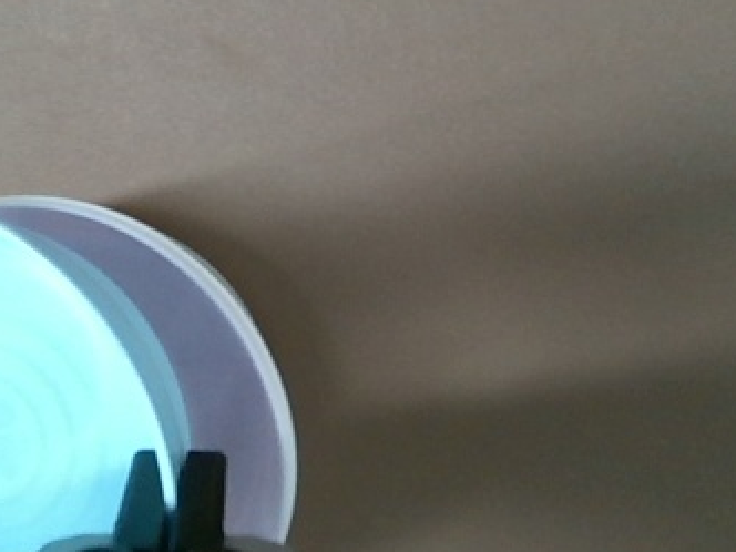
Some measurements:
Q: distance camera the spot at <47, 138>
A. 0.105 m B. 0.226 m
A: B.
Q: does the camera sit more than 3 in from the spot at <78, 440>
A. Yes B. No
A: A.
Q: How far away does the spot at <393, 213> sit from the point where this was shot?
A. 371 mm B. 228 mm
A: B.
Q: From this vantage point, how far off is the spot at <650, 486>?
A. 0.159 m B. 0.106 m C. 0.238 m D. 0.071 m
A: C.
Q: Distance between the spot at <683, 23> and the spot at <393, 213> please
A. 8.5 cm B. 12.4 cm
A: A.
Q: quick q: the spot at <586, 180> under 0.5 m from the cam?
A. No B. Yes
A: B.
